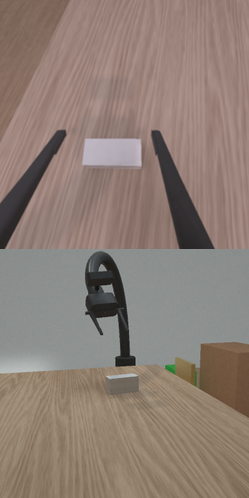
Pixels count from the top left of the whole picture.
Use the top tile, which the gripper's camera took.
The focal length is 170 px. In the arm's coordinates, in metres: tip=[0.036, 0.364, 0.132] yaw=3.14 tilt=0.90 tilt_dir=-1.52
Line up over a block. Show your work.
Block: at (112, 154)
Spot straight below the gripper: (121, 156)
Offset right in the picture: about -0.014 m
Offset up in the picture: about 0.004 m
Picture right, in the arm's axes = (cos(yaw), sin(yaw)) = (cos(3.14), sin(3.14)) = (-1.000, 0.002)
Picture up, in the arm's axes = (-sin(yaw), cos(yaw)) = (-0.002, -1.000)
Move = offset right * picture right + offset up * picture up = -0.014 * (-1.000, 0.002) + 0.004 * (-0.002, -1.000) = (0.014, -0.004) m
Target = tip + move = (0.036, 0.364) + (0.014, -0.004) = (0.050, 0.360) m
Distance to move = sqrt(0.014^2 + (-0.004)^2) = 0.015 m
Already lined up (within 0.02 m)? 0.015 < 0.02, so yes
